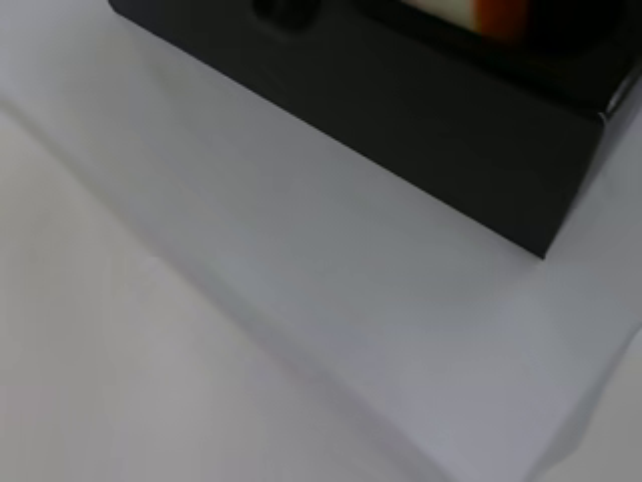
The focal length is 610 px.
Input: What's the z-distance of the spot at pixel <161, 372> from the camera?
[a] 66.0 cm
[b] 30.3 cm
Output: [b]
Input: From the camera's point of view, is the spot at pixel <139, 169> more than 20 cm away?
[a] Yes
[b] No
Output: [a]
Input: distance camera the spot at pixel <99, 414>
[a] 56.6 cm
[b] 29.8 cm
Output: [b]
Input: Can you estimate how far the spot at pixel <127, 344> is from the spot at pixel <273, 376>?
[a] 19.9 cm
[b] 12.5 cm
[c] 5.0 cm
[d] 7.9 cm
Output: [d]
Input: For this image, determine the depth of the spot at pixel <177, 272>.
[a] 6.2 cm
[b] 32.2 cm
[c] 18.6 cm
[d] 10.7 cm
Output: [b]
